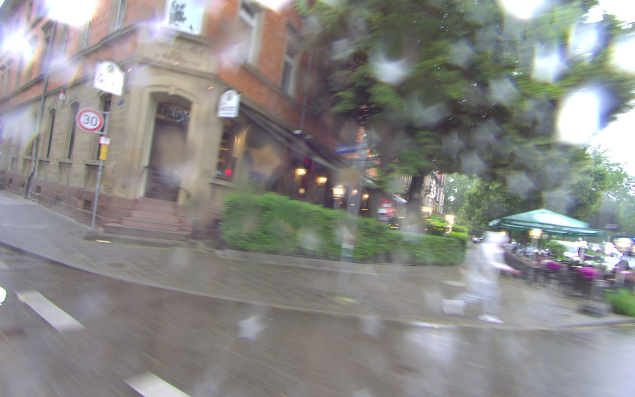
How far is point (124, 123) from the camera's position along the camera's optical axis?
9266mm

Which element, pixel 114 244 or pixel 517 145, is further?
pixel 517 145

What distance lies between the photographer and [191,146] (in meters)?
9.44

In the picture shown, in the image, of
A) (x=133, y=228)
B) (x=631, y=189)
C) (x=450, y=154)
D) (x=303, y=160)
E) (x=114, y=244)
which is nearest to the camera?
(x=114, y=244)

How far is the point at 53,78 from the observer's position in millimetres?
8491

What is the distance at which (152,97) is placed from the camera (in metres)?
9.62

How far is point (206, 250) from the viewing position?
8.60 metres

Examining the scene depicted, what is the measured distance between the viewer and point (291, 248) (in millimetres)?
8594

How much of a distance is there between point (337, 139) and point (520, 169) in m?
9.95

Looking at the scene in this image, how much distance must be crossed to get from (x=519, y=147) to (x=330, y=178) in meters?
10.3

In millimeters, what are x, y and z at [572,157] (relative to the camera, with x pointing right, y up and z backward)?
(8711, 1344, -11395)

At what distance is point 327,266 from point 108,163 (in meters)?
6.68

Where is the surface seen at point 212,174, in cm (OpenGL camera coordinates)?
(-311, 67, -999)

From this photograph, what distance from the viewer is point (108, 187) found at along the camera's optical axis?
9379 millimetres

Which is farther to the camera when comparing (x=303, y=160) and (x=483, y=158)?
(x=303, y=160)

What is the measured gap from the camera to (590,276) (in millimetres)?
10387

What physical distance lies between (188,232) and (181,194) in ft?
3.37

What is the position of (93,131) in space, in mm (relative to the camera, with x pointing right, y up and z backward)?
(-6014, 1719, -9121)

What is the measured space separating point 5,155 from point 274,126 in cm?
1975

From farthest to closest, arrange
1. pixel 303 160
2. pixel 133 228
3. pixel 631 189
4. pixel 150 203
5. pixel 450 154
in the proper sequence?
pixel 631 189 → pixel 303 160 → pixel 450 154 → pixel 150 203 → pixel 133 228

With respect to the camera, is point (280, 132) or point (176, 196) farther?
point (280, 132)

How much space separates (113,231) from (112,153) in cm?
228

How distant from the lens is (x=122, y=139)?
9.25 meters
